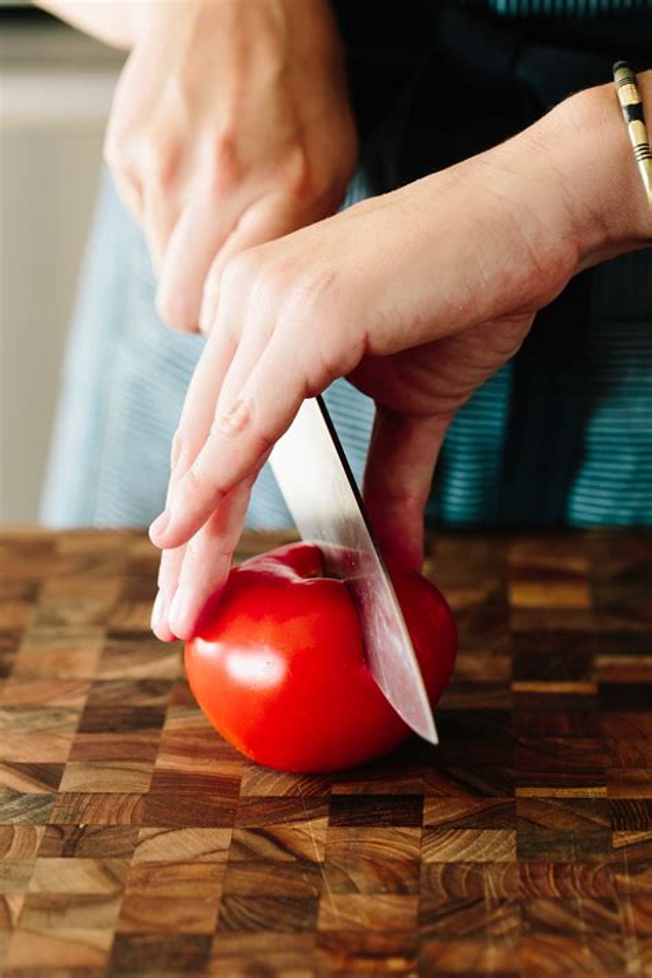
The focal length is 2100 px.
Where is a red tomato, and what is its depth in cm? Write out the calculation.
Position in the image: (307, 662)
Edge pixels: (186, 662), (453, 662)
Size in pixels = 453 − 186 = 267 px
True size ≈ 8.5 cm
Depth = focal length × true size ÷ size in pixels = 2100 × 8.5 ÷ 267 = 66.9 cm
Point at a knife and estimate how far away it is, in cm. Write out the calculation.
Position in the image: (350, 555)
Edge pixels: (295, 420), (432, 742)
Size in pixels = √((432 − 295)² + (742 − 420)²) = 350 px
True size ≈ 11.1 cm
Depth = focal length × true size ÷ size in pixels = 2100 × 11.1 ÷ 350 = 66.6 cm
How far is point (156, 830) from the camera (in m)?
0.653
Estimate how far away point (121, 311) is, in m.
0.935
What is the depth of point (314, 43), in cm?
78.7
